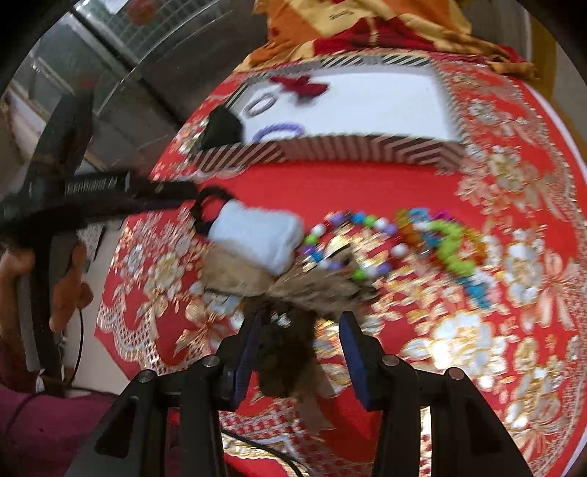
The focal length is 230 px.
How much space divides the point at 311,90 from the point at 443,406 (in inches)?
14.12

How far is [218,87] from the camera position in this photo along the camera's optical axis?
43.4 cm

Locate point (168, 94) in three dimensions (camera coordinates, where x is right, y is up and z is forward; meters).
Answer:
(-0.682, 0.885, 0.820)

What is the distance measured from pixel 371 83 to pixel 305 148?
190 mm

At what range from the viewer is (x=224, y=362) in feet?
0.25

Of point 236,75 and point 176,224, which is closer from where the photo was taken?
point 176,224

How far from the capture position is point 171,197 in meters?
0.15

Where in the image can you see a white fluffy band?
[257,236]

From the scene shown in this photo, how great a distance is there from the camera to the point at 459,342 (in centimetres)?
11.9

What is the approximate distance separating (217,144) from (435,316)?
0.29 meters

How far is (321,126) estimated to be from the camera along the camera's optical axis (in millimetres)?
238

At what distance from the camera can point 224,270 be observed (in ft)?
0.50

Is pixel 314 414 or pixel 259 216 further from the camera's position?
pixel 259 216

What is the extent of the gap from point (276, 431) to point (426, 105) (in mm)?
377

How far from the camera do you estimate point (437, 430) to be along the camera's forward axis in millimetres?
47

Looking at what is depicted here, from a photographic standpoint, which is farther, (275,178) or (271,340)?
(275,178)

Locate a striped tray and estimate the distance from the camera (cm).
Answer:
(366, 146), 17.7 cm

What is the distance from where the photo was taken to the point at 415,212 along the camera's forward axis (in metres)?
0.16

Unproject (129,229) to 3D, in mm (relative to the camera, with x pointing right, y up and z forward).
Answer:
(-304, 57, 328)
